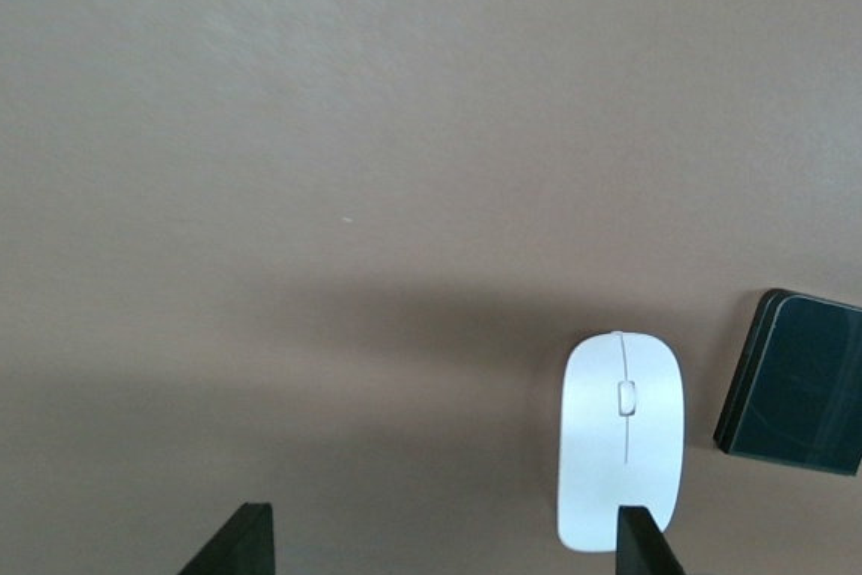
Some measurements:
fingertips → the white mouse at pixel (620,441) - 5.5in
